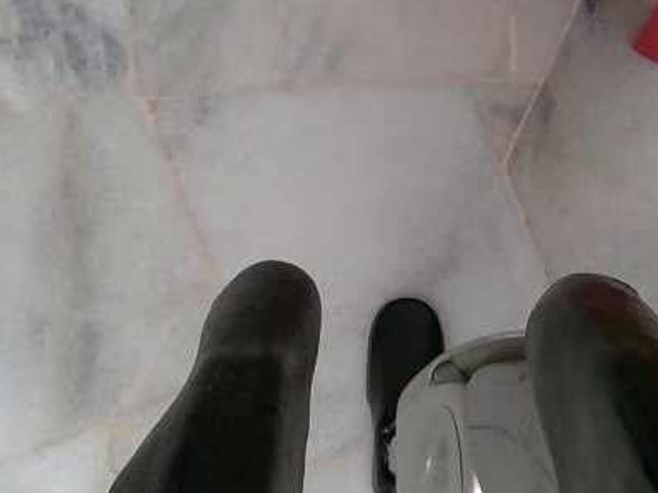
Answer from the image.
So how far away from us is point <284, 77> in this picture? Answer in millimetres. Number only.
661
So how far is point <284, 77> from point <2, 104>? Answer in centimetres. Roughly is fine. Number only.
27
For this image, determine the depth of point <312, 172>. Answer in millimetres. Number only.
651
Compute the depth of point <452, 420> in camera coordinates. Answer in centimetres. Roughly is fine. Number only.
29
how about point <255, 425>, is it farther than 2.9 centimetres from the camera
Yes.
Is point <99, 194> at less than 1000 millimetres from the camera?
Yes.
